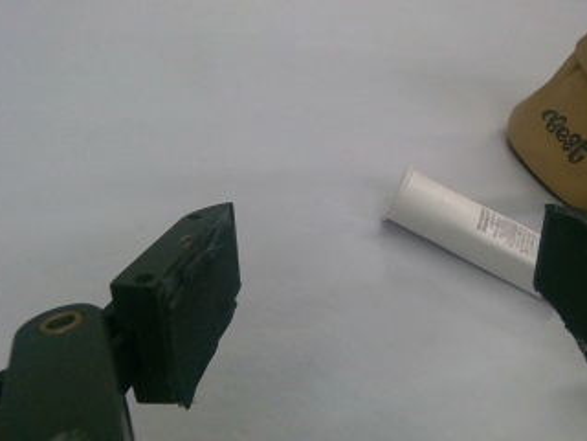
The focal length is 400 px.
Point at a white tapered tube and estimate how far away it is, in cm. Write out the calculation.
Pixel: (455, 223)
Edge pixels: (460, 255), (485, 208)
Size in the image = √((485 - 460)² + (255 - 208)²) = 53 px
Physical size ≈ 2.3 cm
Distance = focal length × physical size / size in the image = 400 × 2.3 / 53 = 17.4 cm
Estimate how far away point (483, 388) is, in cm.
14.9
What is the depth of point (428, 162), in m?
0.22
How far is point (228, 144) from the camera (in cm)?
18.9
